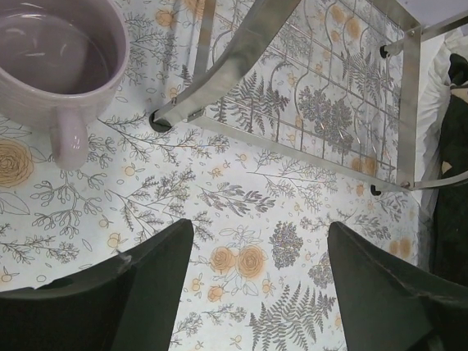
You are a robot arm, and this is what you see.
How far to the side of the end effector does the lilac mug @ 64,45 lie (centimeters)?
17.0 centimeters to the left

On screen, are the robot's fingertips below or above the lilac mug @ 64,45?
below

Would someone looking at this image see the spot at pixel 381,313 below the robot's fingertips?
yes

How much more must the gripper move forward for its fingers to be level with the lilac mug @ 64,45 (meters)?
approx. 0.189 meters

